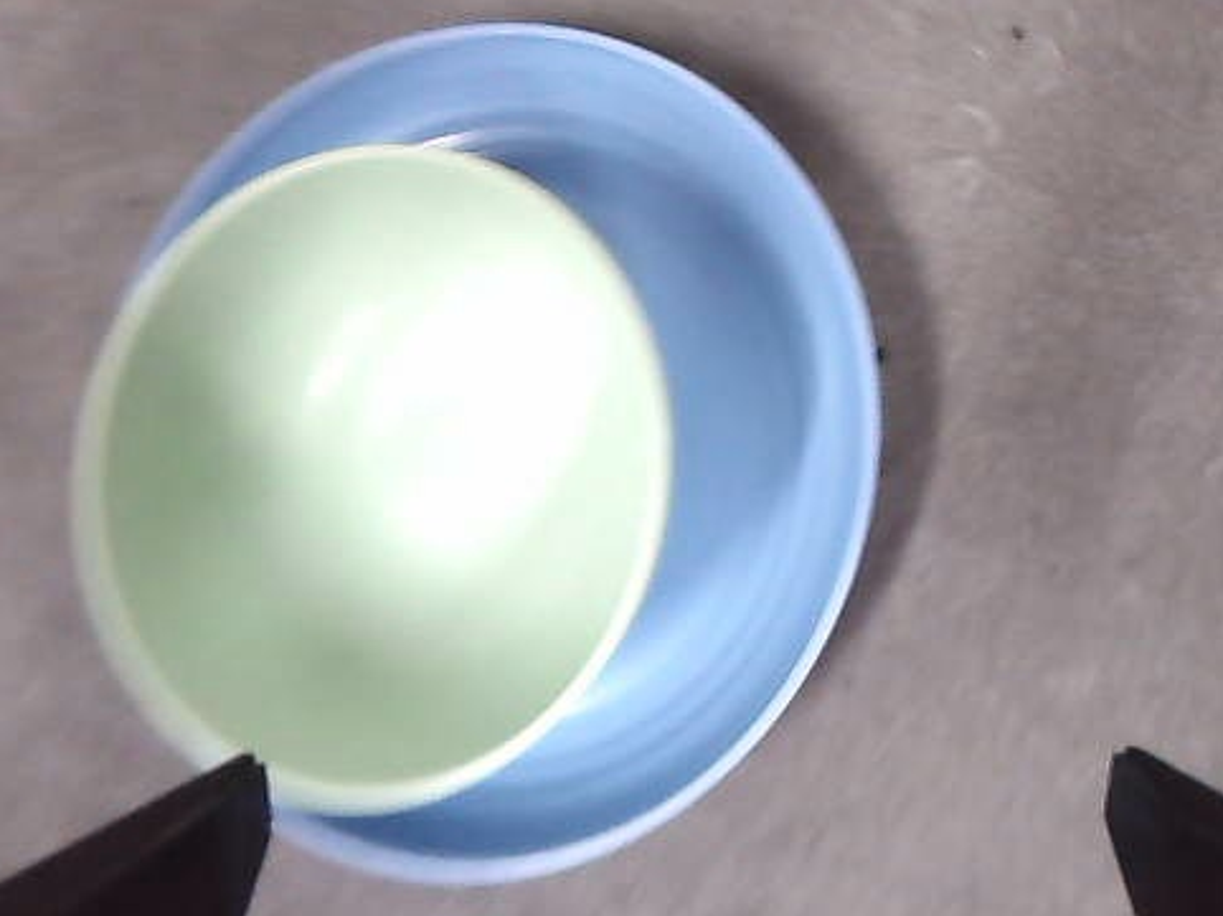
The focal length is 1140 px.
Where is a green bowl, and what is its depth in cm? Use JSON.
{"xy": [376, 435], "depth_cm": 28.5}
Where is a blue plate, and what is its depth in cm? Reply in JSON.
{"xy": [709, 214], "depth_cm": 29.3}
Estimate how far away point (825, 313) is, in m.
0.275
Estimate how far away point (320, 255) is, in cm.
26.1
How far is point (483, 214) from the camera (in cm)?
25.2
